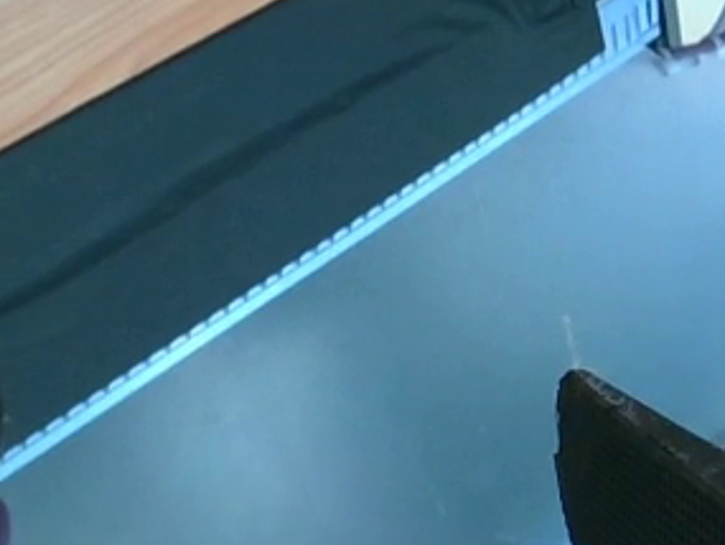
Prompt: how far is it point (563, 197) to point (311, 248)
Use centimetres.
Response: 18.0 centimeters

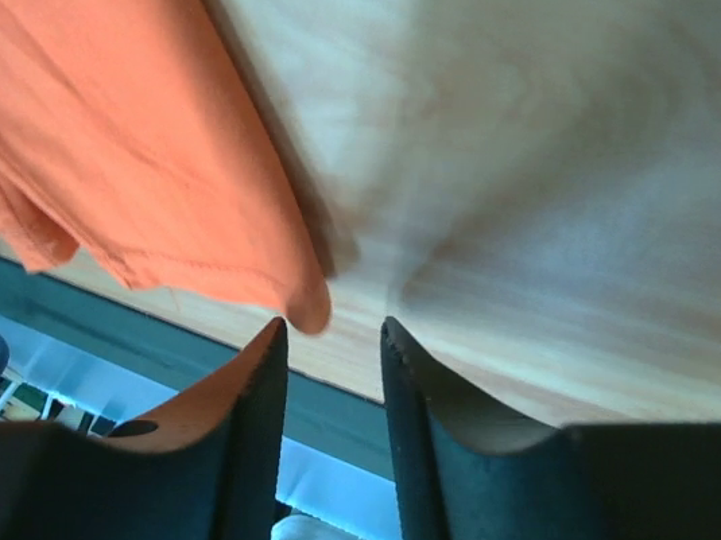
Prompt: how far is it point (78, 221) to point (665, 321)
Use centimetres.
Response: 17.7 centimeters

